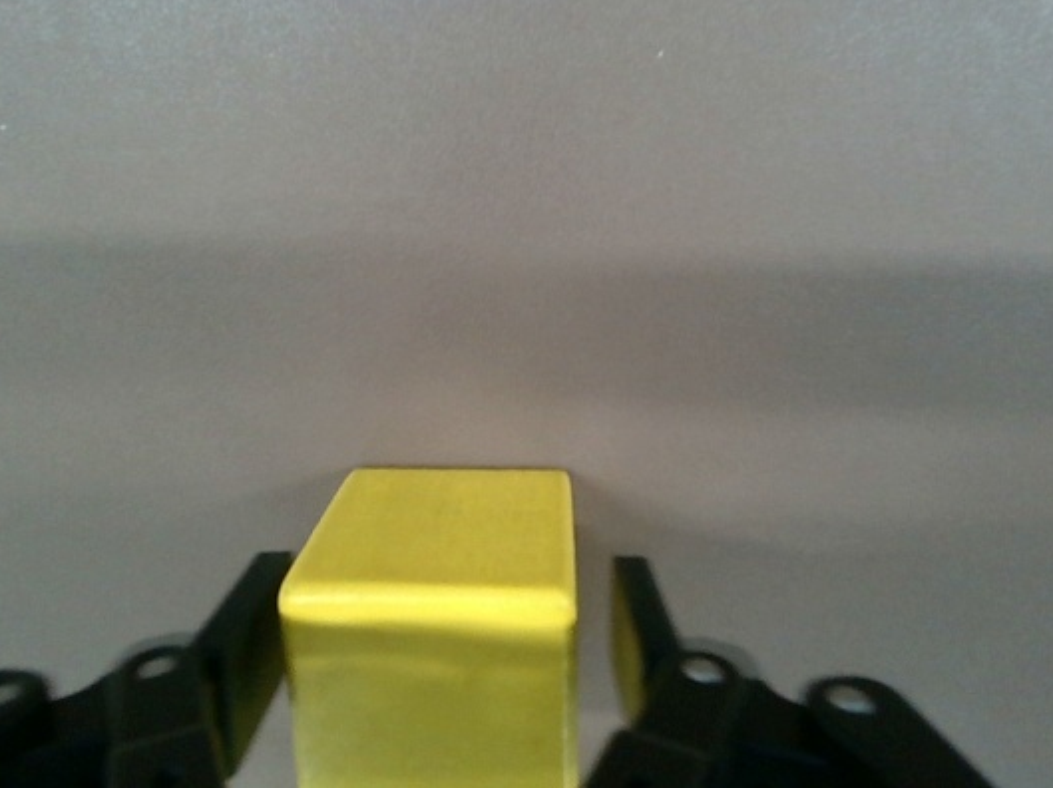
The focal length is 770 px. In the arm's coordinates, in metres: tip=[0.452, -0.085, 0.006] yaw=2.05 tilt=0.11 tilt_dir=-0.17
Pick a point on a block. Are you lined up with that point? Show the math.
Block: pixel (432, 627)
Going straight down, the gripper lands at: (457, 593)
Offset right in the image ~ 0.001 m
Offset up in the image ~ 0.017 m, after correcting for the viewing angle (in raw pixels, the point is below the landing spot)
Image right, in the arm's axes = (cos(yaw), sin(yaw)) = (cos(2.05), sin(2.05)) = (-0.461, 0.887)
Image up, in the arm's axes = (-sin(yaw), cos(yaw)) = (-0.887, -0.461)
Move = offset right * image right + offset up * image up = 0.001 * (-0.461, 0.887) + 0.017 * (-0.887, -0.461) = (-0.016, -0.007) m
New position = tip + move = (0.452, -0.085) + (-0.016, -0.007) = (0.436, -0.092) m
Distance to move = sqrt((-0.016)**2 + (-0.007)**2) = 0.017 m
Lined up (within 0.02 m)? 0.017 < 0.02, so yes
